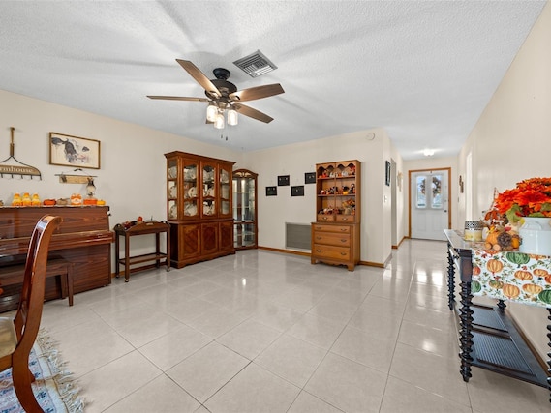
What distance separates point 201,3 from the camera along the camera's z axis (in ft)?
5.12

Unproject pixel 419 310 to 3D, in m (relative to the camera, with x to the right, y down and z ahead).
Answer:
(1.62, 1.17, 2.48)

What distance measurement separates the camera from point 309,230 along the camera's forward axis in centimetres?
512

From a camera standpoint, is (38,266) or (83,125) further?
(83,125)

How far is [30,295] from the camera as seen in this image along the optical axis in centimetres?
121

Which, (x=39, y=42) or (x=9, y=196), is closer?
(x=39, y=42)

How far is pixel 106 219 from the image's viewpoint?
3.34 meters

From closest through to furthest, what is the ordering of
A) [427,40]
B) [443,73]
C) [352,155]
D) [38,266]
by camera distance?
[38,266]
[427,40]
[443,73]
[352,155]

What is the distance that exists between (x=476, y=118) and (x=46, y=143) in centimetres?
649

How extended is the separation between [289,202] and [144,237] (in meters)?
3.10

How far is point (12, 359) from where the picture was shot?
3.98ft

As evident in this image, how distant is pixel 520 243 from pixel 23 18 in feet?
12.8

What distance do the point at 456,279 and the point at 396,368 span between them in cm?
278

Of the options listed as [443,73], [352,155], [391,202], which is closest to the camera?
[443,73]

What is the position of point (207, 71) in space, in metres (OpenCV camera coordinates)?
(-0.71, -1.42, 2.35)

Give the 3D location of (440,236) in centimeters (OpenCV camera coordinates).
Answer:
(498, 90, 666)

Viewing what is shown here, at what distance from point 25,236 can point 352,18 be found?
13.4ft

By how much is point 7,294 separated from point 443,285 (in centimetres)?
555

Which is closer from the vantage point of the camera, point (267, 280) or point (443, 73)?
point (443, 73)

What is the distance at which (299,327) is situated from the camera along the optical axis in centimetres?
219

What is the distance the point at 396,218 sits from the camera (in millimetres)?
5792

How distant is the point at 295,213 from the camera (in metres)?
5.33

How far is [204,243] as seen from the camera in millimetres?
4622
